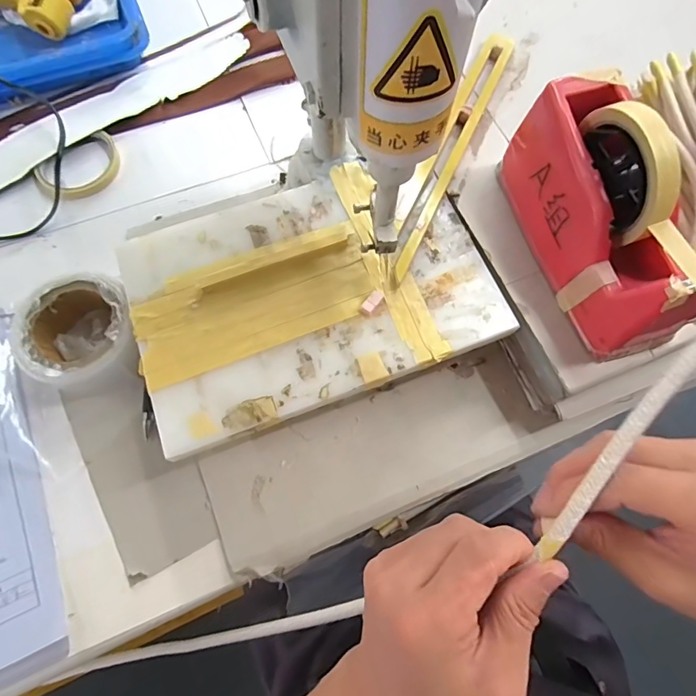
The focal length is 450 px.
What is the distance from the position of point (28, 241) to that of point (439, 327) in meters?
0.42

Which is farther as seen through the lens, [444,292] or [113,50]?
[113,50]

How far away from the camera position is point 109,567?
35.8 centimetres

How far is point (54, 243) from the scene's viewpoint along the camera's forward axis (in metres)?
0.46

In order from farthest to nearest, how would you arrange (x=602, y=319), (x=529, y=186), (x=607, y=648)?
(x=607, y=648) > (x=529, y=186) > (x=602, y=319)

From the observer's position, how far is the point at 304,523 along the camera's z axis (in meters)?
0.38

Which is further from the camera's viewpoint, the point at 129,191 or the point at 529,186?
the point at 129,191

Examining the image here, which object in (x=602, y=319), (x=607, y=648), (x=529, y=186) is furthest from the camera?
(x=607, y=648)

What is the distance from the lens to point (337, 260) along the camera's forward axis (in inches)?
15.21

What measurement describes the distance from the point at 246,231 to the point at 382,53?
0.23 meters

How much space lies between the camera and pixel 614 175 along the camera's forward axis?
323 mm

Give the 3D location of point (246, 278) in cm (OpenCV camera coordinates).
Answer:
(-8.6, -5.9, 37.8)

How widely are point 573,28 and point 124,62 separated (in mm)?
506

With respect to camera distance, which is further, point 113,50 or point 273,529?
point 113,50

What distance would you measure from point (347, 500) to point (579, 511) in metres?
0.21

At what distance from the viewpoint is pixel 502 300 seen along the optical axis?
0.38 m

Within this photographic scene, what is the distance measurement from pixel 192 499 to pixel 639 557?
320 millimetres

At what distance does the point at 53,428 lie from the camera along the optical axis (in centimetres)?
39.6

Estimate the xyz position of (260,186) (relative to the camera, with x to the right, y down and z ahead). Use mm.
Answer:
(-96, -178, 490)

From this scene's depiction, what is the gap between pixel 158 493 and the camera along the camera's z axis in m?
0.38

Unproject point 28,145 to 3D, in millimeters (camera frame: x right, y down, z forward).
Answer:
(-348, -221, 485)

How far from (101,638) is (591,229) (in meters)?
0.48

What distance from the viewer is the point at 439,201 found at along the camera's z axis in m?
0.41
